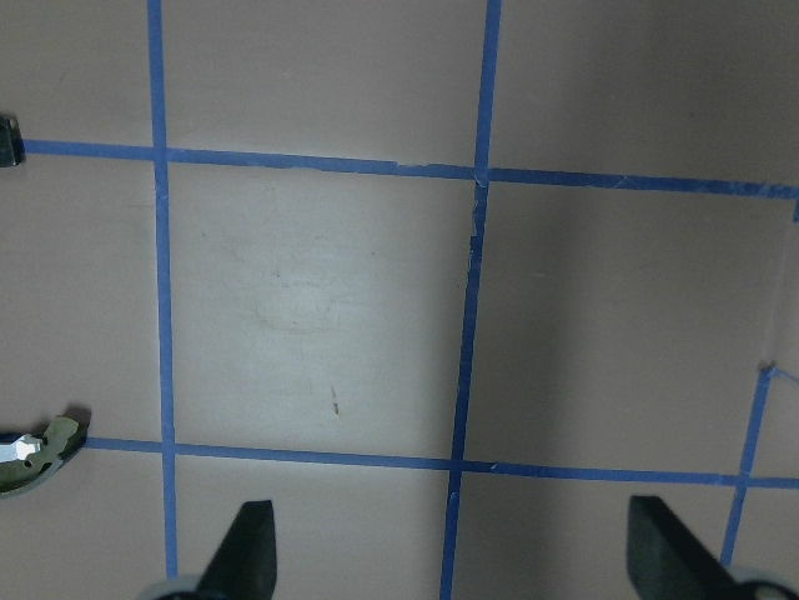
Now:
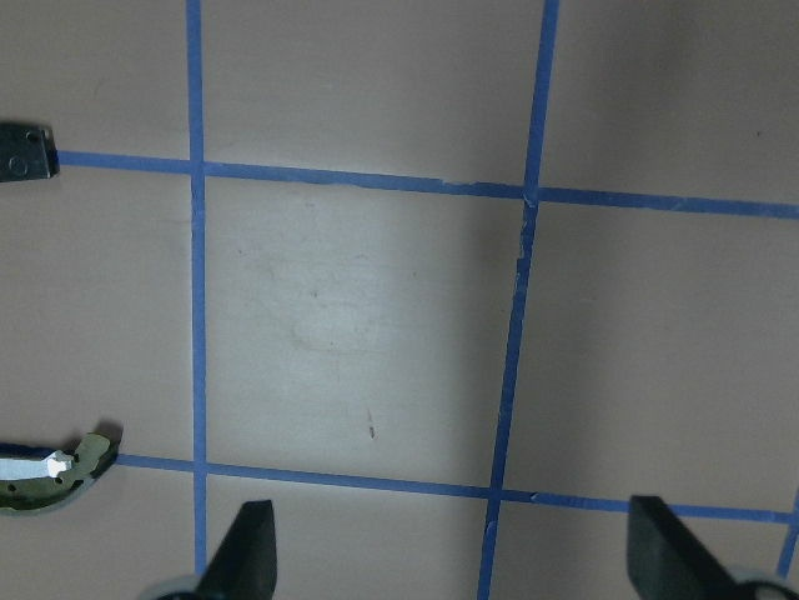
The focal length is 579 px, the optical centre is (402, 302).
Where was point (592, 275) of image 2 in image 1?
[541, 251]
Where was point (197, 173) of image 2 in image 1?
[160, 159]
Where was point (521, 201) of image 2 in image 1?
[472, 182]
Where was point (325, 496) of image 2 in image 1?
[292, 473]
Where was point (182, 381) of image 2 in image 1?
[150, 363]
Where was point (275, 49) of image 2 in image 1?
[233, 38]
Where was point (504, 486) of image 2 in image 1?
[465, 458]
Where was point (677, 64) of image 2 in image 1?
[613, 49]
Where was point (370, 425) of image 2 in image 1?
[334, 402]
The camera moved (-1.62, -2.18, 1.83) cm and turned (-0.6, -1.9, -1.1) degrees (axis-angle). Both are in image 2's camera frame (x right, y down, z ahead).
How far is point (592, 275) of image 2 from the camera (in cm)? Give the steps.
Match in image 1: (541, 251)
Lens distortion: small
With the camera's turn undone = (541, 251) rotated by (0.6, 1.9, 1.1) degrees = (563, 247)
Shift in x = 563 - 592 = -29 px
Pixels from centre = 563 - 402 = 161 px
Depth = (focal length * move right - pixels from centre * move ahead) / shift = (579 * (-1.62) - 161 * 1.83) / (-29) = (-937.98 - 294.63) / (-29) = -1232.61 / (-29) = 42.5 cm
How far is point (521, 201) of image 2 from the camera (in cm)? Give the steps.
Match in image 1: (472, 182)
Lens distortion: small
With the camera's turn undone = (472, 182) rotated by (0.6, 1.9, 1.1) degrees = (494, 177)
Shift in x = 494 - 521 = -27 px
Pixels from centre = 494 - 402 = 92 px
Depth = (focal length * move right - pixels from centre * move ahead) / shift = (579 * (-1.62) - 92 * 1.83) / (-27) = (-937.98 - 168.36) / (-27) = -1106.34 / (-27) = 41.0 cm
